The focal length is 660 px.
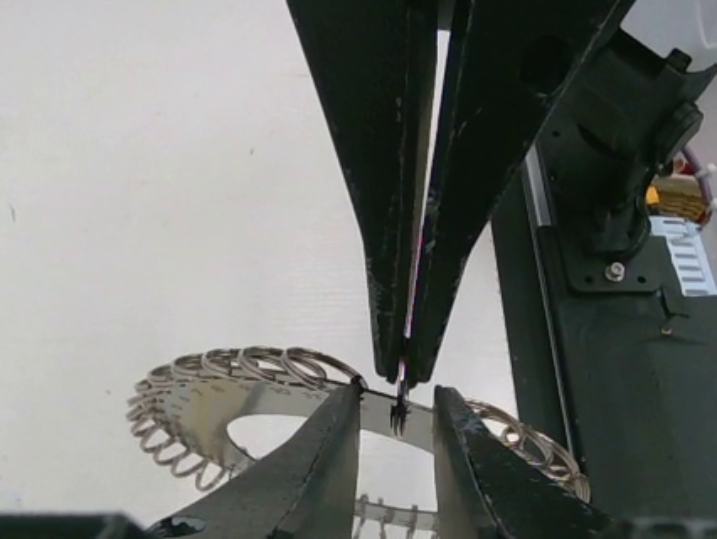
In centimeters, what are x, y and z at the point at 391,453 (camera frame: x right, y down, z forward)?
(2.1, 11.5, 40.3)

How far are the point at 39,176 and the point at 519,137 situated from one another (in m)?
0.479

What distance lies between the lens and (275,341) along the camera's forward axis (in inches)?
17.41

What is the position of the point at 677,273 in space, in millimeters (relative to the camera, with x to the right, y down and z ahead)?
(239, 3, 481)

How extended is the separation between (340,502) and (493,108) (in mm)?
68

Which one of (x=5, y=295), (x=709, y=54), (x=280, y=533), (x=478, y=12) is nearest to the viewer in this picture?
(x=280, y=533)

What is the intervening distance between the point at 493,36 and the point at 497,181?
0.026 meters

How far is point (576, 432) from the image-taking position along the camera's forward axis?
16.41 inches

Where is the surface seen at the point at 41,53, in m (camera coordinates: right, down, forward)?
(-0.262, -0.178, 0.578)

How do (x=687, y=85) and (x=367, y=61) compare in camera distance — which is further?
(x=687, y=85)

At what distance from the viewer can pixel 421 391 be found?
0.424 m

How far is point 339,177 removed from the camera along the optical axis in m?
0.521

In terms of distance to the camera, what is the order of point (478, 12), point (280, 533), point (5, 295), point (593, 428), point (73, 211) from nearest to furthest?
point (280, 533) < point (478, 12) < point (593, 428) < point (5, 295) < point (73, 211)

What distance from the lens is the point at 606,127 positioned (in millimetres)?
421

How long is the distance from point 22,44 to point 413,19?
1.904ft

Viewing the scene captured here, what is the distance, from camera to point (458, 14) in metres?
0.102

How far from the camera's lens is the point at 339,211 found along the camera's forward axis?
1.651ft

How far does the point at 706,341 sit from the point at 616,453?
0.381ft

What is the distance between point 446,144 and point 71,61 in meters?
0.547

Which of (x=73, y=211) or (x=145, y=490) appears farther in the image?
(x=73, y=211)

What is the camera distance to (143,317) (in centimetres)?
44.7

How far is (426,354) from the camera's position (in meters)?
0.149

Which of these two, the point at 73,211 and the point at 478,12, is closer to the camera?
the point at 478,12
